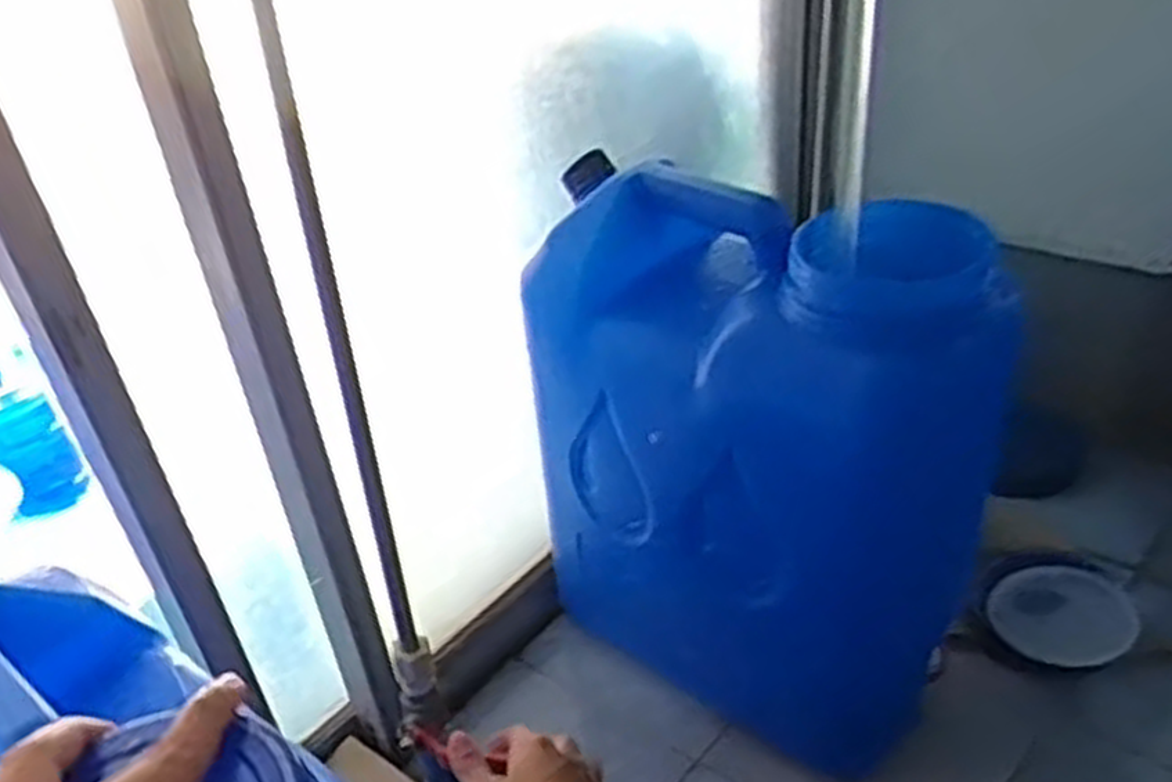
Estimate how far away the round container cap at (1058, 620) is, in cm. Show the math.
Endpoints: (976, 613), (1140, 613)
Real size ≈ 15.3 cm
Size in pixels = 1140 - 976 = 164 px
Focal length ≈ 1090 px
Depth = focal length · real size / size in pixels = 1090 · 15.3 / 164 = 101.7 cm
